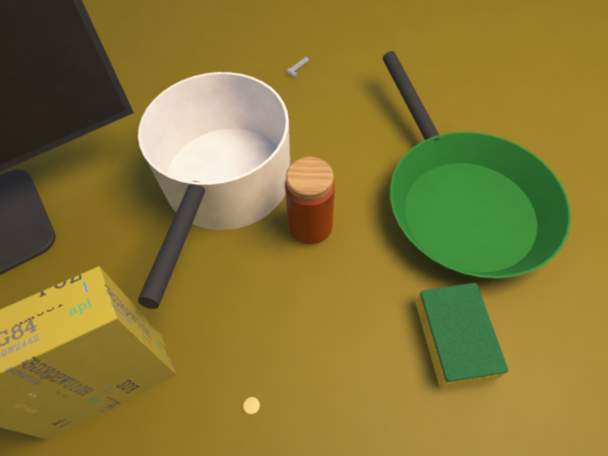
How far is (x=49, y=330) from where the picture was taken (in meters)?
0.396

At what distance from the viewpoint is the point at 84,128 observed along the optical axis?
0.645 metres

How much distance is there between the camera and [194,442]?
0.533 metres

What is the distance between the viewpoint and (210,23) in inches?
36.18

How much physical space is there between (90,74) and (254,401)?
452 mm

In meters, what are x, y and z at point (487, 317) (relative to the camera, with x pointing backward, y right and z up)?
(-0.561, 0.220, -0.107)

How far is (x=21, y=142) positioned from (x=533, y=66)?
0.826 m

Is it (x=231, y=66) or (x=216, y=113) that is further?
(x=231, y=66)

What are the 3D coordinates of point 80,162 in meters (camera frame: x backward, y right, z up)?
(-0.747, -0.355, 0.105)

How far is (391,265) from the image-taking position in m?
0.641

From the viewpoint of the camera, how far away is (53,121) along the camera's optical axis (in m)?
0.611

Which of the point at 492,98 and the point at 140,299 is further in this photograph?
the point at 492,98

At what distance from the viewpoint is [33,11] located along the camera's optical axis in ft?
1.649

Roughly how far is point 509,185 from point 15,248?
2.355 ft

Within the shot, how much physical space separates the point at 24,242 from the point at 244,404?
0.390 m

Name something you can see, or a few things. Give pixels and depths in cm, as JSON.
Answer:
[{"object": "pan", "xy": [476, 197], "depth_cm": 69.0}, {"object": "jar", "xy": [310, 200], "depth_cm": 56.4}, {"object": "sponge", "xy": [460, 336], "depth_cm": 55.0}, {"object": "pot", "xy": [210, 149], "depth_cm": 74.9}]

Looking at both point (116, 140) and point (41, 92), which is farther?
point (116, 140)

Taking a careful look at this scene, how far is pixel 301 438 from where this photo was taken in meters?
0.533
